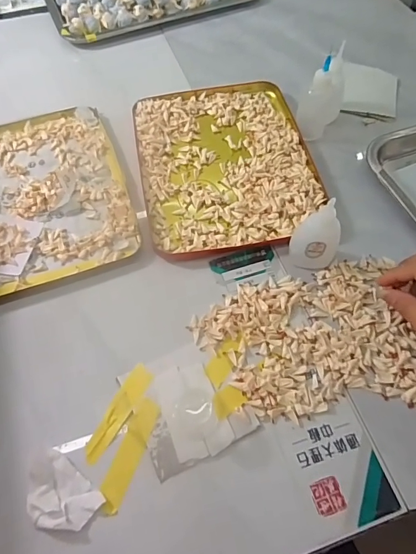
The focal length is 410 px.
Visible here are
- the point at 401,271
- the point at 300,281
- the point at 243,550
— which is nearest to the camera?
the point at 243,550

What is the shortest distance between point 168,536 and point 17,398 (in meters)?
0.167

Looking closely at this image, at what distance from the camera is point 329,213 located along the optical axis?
1.191 ft

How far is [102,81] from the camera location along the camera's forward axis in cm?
59.0

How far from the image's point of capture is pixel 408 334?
1.289 feet

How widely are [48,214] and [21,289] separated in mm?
94

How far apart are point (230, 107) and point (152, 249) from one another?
23.6 centimetres

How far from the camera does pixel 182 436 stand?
1.133 feet

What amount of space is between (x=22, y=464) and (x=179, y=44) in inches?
23.12

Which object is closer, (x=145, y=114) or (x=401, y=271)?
(x=401, y=271)

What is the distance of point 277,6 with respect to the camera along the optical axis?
0.642 m

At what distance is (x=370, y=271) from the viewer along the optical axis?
16.50 inches

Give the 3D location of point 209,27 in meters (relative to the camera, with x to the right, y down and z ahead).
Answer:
(0.003, -0.405, 0.621)

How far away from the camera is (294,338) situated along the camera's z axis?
1.268 feet

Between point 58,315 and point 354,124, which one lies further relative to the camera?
point 354,124

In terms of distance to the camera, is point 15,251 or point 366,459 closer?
point 366,459

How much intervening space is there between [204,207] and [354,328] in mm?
196

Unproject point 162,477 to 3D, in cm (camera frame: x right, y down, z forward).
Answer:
(-3.7, 15.6, 33.6)

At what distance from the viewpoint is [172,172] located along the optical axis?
474mm

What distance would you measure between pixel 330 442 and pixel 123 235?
27.2 centimetres

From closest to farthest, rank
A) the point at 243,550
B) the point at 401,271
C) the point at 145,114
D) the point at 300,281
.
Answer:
the point at 243,550 → the point at 401,271 → the point at 300,281 → the point at 145,114

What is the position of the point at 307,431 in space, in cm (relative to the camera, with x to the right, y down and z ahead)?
(8.2, 12.6, 35.6)

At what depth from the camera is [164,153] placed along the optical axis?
481 mm
